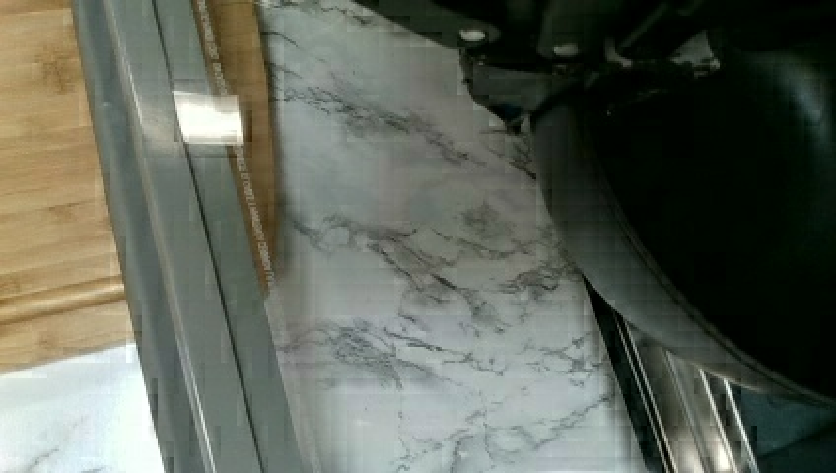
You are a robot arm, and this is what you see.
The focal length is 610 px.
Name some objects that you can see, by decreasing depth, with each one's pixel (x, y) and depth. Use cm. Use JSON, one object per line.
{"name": "bamboo cutting board", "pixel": [62, 288], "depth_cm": 22.0}
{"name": "gray metal rail", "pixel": [196, 300], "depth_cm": 16.8}

